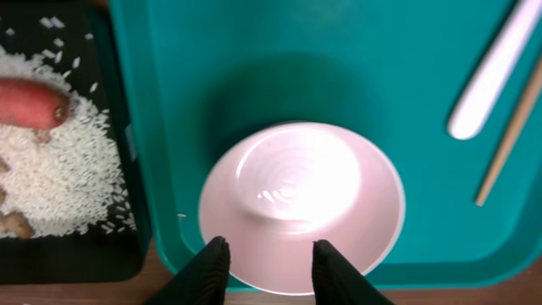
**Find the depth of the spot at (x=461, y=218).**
22.1 cm

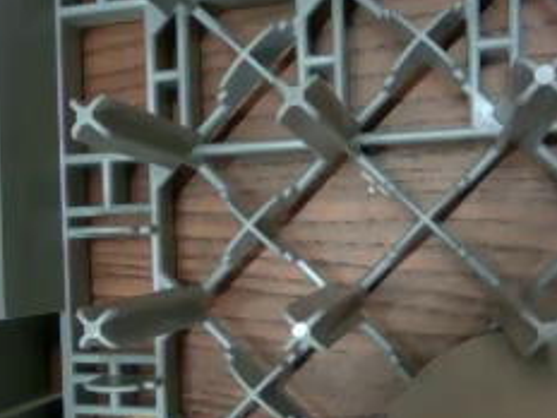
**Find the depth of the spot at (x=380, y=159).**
26.3 cm

